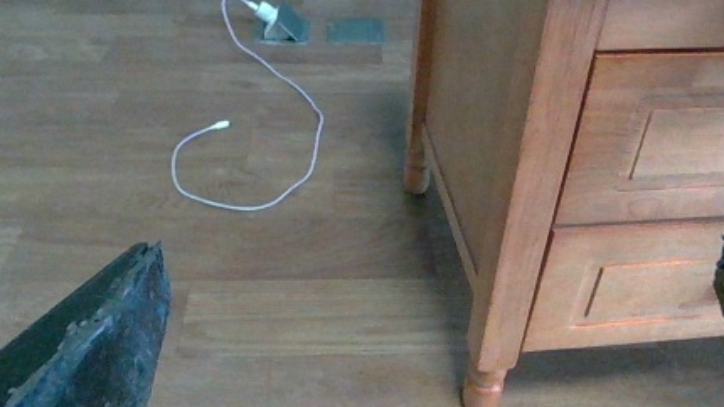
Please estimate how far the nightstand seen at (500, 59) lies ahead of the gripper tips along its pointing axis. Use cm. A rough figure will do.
Around 39 centimetres to go.
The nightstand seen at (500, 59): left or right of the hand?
The answer is right.
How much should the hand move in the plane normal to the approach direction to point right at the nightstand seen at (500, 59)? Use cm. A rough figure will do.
Move the gripper 10 centimetres to the right and 14 centimetres down.
